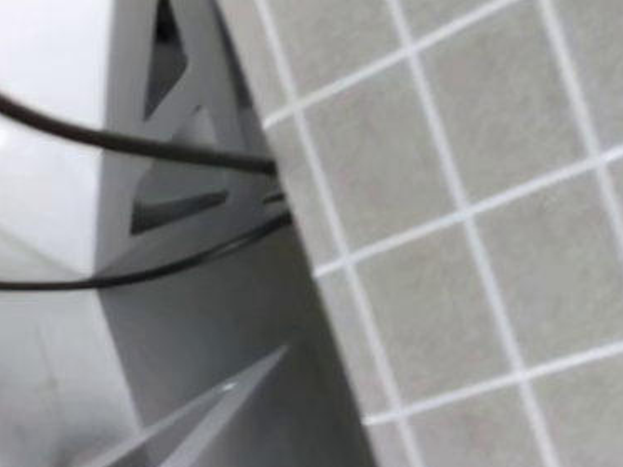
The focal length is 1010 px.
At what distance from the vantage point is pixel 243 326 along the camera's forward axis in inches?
21.70

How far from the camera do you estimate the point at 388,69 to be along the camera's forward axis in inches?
11.80

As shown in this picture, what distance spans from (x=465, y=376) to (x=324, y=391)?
11.34 inches

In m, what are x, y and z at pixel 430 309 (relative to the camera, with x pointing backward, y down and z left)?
(-0.299, 0.022, -0.035)

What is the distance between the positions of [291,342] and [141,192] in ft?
0.391

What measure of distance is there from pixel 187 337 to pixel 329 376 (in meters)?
0.101

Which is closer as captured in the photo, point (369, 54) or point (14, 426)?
point (369, 54)

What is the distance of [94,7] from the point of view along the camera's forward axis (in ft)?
1.286

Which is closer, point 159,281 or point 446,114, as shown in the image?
point 446,114

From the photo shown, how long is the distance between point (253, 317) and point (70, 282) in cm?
11.1

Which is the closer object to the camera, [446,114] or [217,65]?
[446,114]

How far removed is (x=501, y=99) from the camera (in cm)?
28.3

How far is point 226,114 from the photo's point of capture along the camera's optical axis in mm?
483

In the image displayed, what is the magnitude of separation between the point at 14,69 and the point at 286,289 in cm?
21.2

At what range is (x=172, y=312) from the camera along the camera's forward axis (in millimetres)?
521

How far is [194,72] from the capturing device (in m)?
0.449

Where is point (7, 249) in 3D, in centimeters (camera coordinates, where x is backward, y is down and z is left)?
(-49.6, 0.8, 14.6)

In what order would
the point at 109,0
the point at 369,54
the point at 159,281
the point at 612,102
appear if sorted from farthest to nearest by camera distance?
the point at 159,281
the point at 109,0
the point at 369,54
the point at 612,102

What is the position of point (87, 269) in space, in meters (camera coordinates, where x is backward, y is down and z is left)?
(-0.485, 0.017, 0.106)

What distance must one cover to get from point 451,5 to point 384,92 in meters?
0.031

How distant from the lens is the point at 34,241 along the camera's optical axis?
19.13 inches

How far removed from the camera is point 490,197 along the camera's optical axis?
287mm

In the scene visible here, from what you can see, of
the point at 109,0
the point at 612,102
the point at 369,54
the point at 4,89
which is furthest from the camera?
the point at 4,89
